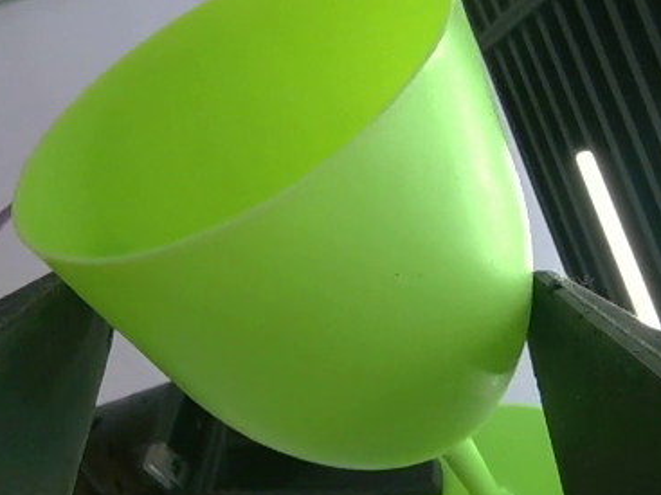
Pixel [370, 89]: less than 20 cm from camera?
yes
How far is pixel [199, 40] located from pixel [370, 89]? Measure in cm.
3.8
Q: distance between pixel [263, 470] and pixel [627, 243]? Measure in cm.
268.3
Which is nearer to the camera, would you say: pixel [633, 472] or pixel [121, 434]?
pixel [633, 472]
